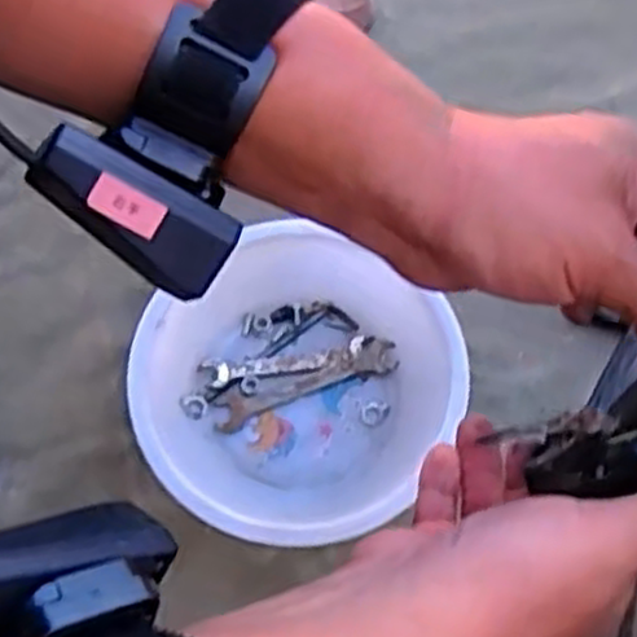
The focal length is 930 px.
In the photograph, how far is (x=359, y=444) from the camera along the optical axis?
2.528ft

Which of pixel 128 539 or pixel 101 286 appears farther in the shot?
pixel 101 286

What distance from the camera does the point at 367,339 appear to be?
795mm

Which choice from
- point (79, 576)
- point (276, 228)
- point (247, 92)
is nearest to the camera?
point (79, 576)

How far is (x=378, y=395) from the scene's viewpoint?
78.2 cm

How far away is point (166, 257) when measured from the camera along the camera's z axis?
31.6 cm

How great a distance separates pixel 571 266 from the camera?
30.4cm

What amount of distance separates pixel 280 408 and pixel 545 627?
0.501 metres

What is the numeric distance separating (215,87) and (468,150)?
0.085 meters

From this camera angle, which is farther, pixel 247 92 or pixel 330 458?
pixel 330 458

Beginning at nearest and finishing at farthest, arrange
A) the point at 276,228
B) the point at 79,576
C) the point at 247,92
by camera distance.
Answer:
the point at 79,576 < the point at 247,92 < the point at 276,228

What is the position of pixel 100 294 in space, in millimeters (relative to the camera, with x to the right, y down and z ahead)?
(-187, -21, 805)

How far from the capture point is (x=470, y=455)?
40.0cm

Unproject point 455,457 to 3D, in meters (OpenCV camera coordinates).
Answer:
(0.058, 0.059, 0.399)

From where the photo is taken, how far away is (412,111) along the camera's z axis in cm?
30.7

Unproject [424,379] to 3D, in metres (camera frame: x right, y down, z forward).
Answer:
(0.089, 0.051, 0.784)

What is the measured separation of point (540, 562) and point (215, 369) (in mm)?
514

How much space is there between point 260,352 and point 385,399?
112 mm

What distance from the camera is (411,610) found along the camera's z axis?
0.898ft

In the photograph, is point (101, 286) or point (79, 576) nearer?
point (79, 576)

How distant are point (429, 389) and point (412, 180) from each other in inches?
19.35

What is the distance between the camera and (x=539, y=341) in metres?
0.797

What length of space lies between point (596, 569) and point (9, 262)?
2.112 feet
